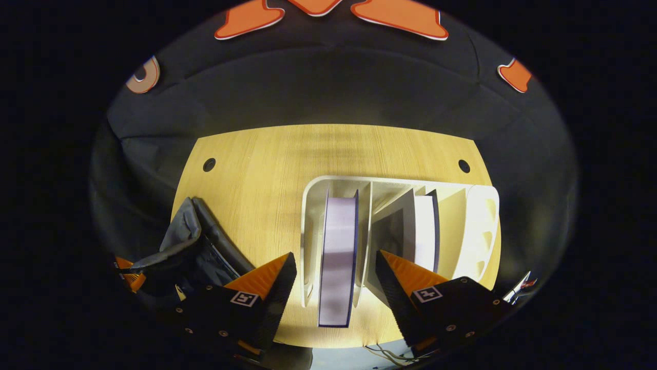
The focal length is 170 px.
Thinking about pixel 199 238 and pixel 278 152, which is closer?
pixel 199 238

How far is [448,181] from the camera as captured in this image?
398 millimetres

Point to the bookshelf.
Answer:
[478, 226]

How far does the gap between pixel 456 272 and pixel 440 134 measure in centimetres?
50.9

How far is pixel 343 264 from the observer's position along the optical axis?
126 millimetres

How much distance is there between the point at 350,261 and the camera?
0.417 ft

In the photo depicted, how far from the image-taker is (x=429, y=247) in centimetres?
12.8

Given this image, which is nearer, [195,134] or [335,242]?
[335,242]

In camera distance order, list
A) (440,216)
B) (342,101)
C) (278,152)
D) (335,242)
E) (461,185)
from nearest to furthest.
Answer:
(335,242) → (461,185) → (440,216) → (342,101) → (278,152)

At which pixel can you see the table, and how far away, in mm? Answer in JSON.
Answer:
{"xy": [267, 169], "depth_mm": 412}

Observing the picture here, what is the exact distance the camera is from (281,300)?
0.285 ft

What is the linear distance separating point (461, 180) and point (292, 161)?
20.29 inches

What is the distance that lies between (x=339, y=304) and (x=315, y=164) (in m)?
0.360

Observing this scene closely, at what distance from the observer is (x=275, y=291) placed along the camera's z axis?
8.5 centimetres

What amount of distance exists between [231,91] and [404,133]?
0.503 m

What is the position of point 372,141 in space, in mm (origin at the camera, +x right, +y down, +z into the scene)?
(123, -154, 444)

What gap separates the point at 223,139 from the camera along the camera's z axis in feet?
1.509

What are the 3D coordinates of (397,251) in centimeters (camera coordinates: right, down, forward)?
(7.6, 8.0, 16.5)

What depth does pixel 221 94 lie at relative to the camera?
266 mm
